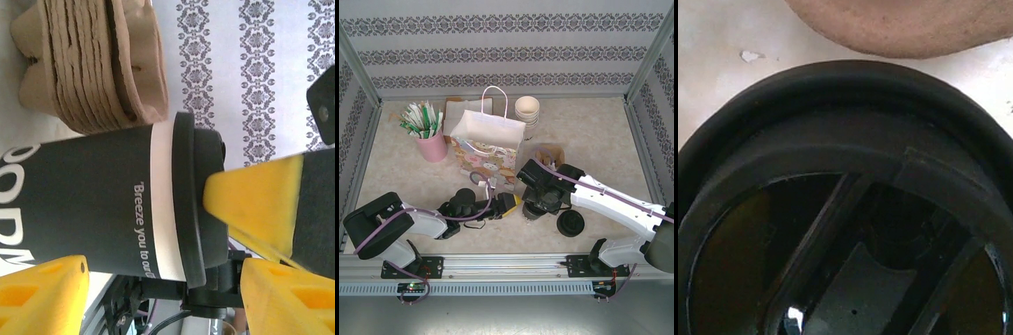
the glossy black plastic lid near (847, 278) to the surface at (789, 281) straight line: 0.011 metres
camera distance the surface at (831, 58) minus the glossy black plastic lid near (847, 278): 0.118 metres
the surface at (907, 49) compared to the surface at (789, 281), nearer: The surface at (789, 281)
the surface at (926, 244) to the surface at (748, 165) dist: 0.035 metres
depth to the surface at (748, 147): 0.084 metres
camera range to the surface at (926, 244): 0.084 metres
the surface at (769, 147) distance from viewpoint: 0.079 metres
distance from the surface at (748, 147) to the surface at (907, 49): 0.048 metres
